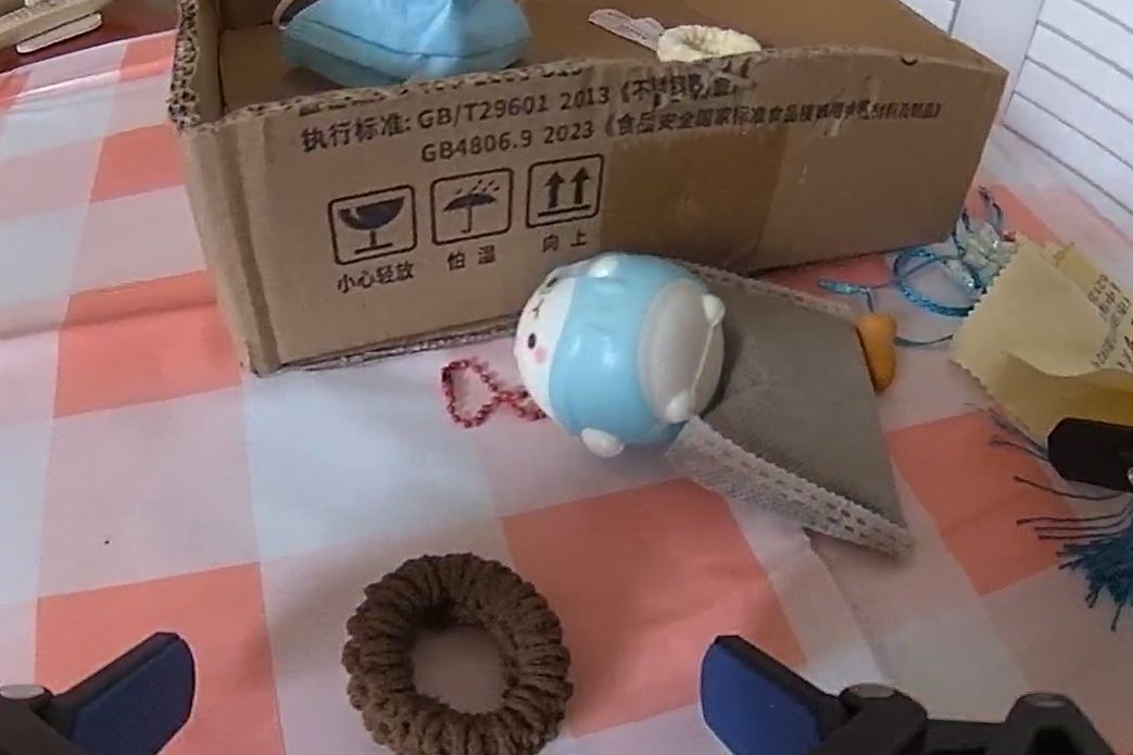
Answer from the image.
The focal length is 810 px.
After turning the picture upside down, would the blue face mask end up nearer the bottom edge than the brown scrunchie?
yes
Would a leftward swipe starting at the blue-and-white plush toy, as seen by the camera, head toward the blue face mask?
yes
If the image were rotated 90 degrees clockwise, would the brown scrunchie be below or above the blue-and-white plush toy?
above
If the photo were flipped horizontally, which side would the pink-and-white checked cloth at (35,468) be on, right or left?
right
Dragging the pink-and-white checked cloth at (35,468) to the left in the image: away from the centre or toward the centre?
away from the centre
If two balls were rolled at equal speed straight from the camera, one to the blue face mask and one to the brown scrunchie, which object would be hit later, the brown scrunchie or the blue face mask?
the blue face mask
